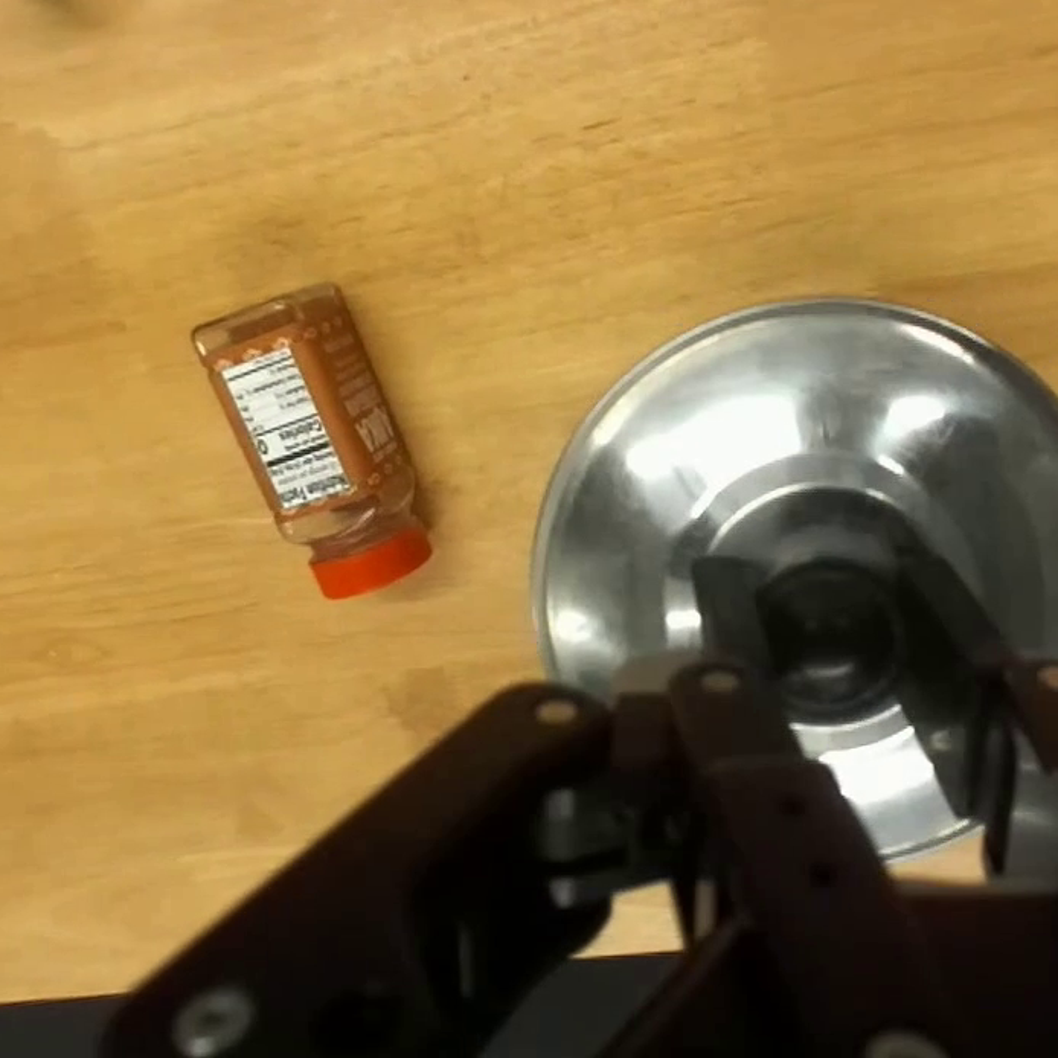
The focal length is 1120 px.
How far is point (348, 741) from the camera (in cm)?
47.4
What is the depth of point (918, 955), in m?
0.077
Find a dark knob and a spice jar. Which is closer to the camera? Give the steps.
Dark knob: pixel (831, 639), depth ≈ 16.6 cm
Spice jar: pixel (314, 419), depth ≈ 38.2 cm
Compare the depths: 16.6 < 38.2
Closer to the camera: dark knob
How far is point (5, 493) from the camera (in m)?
0.455
